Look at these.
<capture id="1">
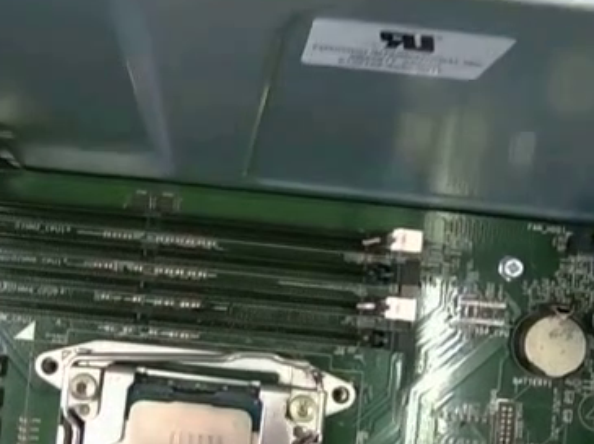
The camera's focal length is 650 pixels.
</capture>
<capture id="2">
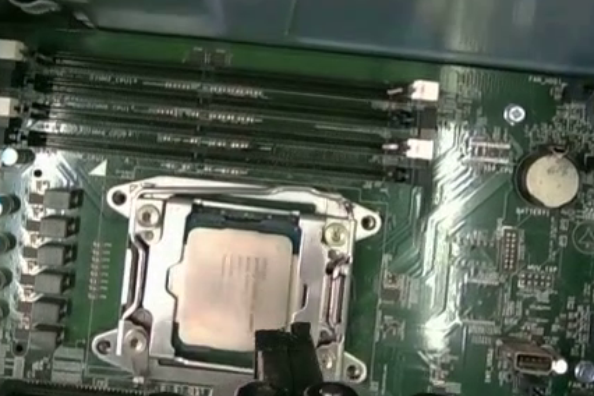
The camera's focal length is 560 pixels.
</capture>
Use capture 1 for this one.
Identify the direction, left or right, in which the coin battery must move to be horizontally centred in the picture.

left

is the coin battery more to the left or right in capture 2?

right

